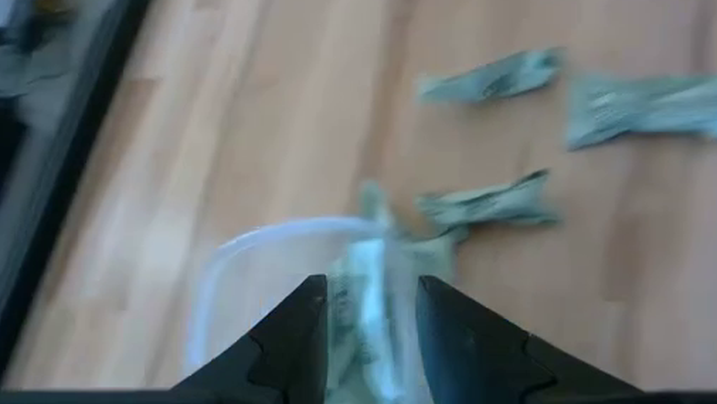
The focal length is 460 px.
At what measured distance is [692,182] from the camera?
6.28 inches

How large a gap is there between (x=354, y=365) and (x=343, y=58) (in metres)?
0.16

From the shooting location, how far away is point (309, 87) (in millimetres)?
253

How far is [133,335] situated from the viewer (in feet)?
0.82

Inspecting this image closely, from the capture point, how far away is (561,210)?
0.572ft

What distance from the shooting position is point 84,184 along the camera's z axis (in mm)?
322

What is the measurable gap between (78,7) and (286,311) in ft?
9.70

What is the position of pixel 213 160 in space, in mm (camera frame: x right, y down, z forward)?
(-87, -24, 268)

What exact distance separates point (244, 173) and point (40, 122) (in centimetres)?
248.3

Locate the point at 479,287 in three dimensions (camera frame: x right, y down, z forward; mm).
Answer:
(46, 33, 178)

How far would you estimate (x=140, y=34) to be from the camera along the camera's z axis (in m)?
0.35

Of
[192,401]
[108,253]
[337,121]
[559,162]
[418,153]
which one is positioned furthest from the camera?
[108,253]

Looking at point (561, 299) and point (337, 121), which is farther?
point (337, 121)

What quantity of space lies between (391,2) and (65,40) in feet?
8.93

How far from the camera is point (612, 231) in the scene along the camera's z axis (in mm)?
165

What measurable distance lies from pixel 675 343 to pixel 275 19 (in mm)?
259

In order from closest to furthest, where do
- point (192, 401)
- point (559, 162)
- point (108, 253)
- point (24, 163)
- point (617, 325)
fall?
1. point (192, 401)
2. point (617, 325)
3. point (559, 162)
4. point (108, 253)
5. point (24, 163)

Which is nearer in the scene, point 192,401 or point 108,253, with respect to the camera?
point 192,401

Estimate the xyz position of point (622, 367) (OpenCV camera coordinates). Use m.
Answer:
(0.084, 0.053, 0.150)

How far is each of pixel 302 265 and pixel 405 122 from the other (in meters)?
0.08

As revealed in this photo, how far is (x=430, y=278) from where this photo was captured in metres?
0.11

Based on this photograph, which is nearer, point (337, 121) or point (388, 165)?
point (388, 165)

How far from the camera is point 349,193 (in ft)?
0.72
